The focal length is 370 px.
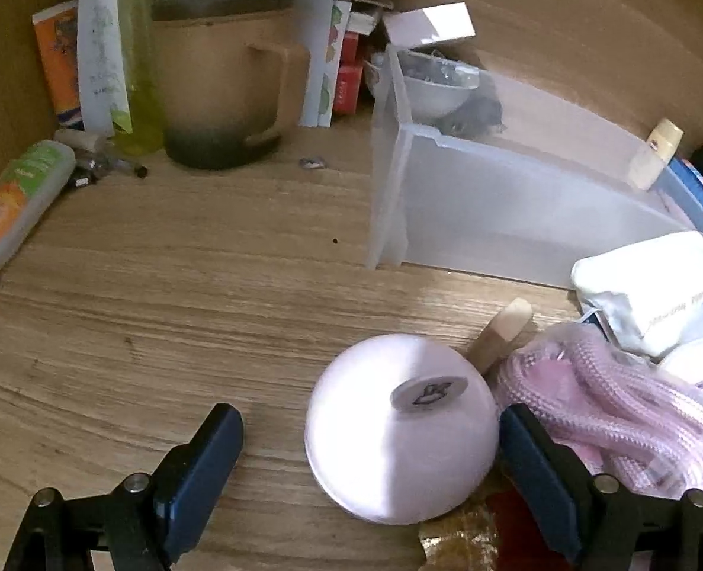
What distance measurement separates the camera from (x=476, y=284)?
186 mm

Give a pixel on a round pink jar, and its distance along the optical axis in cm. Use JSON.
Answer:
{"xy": [400, 432], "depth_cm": 8.2}

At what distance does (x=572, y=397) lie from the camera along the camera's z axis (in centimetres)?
10.6

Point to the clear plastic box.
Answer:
(519, 205)

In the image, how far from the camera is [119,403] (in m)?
0.120

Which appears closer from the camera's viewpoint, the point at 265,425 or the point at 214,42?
the point at 265,425

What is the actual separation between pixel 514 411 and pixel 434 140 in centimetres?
9.9

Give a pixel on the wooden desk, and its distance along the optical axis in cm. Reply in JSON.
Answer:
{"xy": [145, 307], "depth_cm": 15.1}

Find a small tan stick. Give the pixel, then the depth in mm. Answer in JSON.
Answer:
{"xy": [500, 331], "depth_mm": 118}

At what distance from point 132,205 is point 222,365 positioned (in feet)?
0.441

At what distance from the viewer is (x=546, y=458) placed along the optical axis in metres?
0.072

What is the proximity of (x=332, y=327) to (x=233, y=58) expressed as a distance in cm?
15.7

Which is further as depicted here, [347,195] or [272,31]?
[347,195]

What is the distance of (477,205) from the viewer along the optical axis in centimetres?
15.2

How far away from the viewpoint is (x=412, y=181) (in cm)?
14.4

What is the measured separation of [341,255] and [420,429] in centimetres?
11.7

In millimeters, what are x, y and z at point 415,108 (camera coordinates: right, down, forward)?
(51, -146, 272)

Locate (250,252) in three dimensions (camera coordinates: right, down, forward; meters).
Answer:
(-0.052, -0.017, 0.181)

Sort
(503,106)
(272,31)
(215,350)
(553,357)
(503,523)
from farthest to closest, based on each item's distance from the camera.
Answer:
(503,106), (272,31), (215,350), (553,357), (503,523)

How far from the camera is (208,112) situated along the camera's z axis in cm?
19.1

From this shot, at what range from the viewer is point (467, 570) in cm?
8.1
